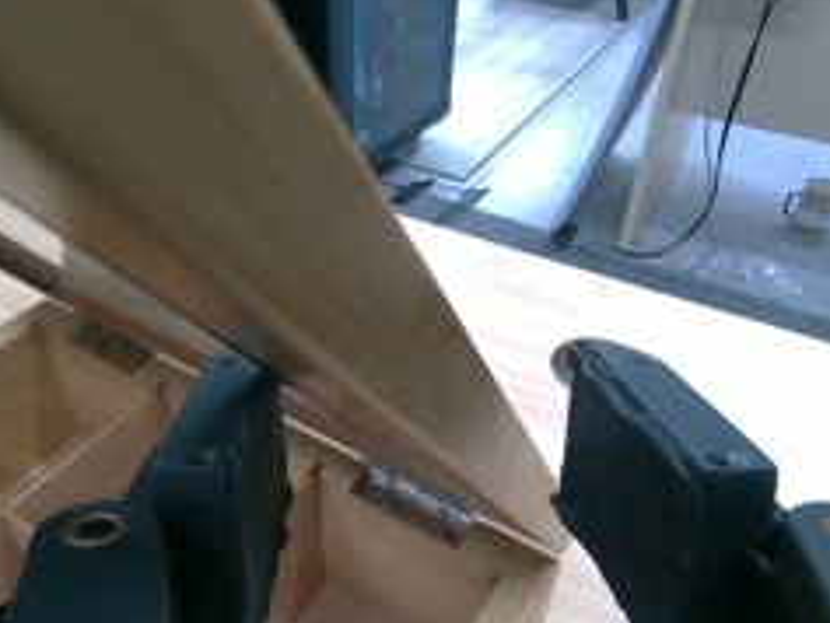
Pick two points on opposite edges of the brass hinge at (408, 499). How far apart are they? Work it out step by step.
Physical size: about 3.7 cm
Edge pixels: (362, 474), (467, 531)
Size in the image = sqrt((467 - 362)^2 + (531 - 474)^2) = 119 px
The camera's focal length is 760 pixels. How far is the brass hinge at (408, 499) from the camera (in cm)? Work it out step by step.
Distance from the camera = focal length * physical size / size in the image = 760 * 3.7 / 119 = 23.6 cm
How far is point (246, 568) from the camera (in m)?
0.074
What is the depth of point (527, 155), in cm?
205.2
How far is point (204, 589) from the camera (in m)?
0.073
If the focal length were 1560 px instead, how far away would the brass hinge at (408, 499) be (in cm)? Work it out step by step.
Distance from the camera = focal length * physical size / size in the image = 1560 * 3.7 / 119 = 48.5 cm
